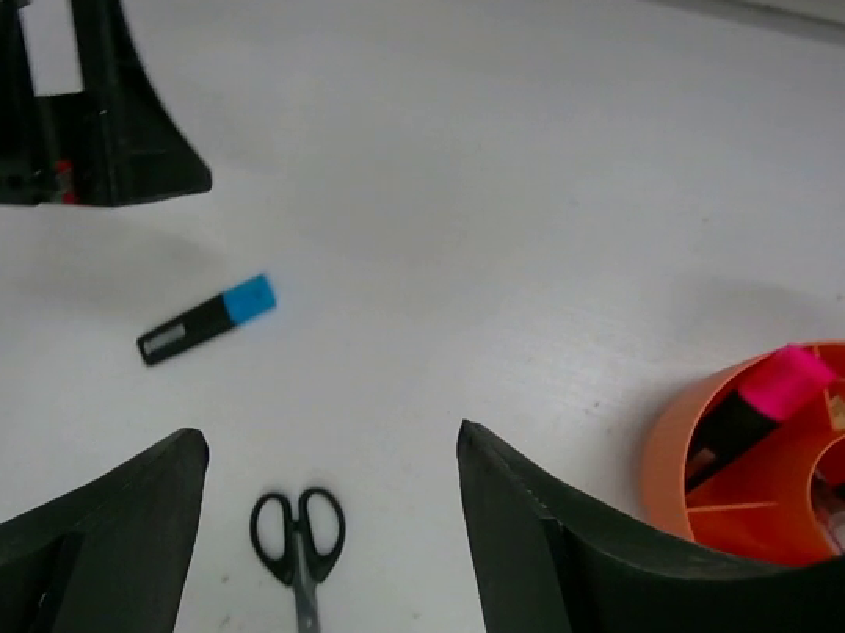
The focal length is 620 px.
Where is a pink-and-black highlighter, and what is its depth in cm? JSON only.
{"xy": [783, 384], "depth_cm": 29.8}
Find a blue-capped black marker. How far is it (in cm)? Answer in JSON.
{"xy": [243, 303], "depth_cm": 43.0}
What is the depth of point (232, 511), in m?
0.423
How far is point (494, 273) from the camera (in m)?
0.424
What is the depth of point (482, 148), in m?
0.440
